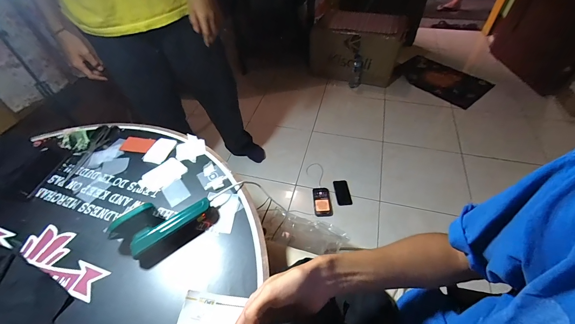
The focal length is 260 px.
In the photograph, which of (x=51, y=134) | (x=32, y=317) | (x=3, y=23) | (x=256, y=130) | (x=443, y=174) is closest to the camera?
(x=32, y=317)

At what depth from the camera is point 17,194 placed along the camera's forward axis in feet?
2.037

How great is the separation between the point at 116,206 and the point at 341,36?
1520 mm

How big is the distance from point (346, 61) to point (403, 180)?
0.881 m

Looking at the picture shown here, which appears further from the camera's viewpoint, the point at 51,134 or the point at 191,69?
the point at 191,69

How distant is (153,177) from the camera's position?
0.638 metres

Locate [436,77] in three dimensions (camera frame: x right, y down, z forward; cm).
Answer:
(105.7, -59.9, 186.3)

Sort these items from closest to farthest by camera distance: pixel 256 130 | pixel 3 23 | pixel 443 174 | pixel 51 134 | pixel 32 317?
pixel 32 317
pixel 51 134
pixel 3 23
pixel 443 174
pixel 256 130

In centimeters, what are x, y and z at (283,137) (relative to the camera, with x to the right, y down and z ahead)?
(-2.0, -13.4, 143.0)

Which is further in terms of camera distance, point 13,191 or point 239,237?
point 13,191

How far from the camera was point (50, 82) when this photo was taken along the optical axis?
96.9 centimetres

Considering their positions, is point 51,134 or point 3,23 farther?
point 3,23

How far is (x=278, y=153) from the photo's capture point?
1.397 m

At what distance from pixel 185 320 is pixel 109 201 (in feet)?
1.135

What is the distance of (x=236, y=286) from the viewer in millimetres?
476

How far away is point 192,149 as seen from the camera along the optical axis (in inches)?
27.61

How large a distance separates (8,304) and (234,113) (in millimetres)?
928

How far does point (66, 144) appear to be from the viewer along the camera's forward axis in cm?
73.8

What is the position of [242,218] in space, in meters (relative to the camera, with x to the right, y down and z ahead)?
(-0.097, 0.120, 0.564)

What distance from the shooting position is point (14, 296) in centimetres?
46.5

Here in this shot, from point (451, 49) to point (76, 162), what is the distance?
259.3cm

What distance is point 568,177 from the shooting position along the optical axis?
0.767ft

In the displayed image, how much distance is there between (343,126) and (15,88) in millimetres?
1477
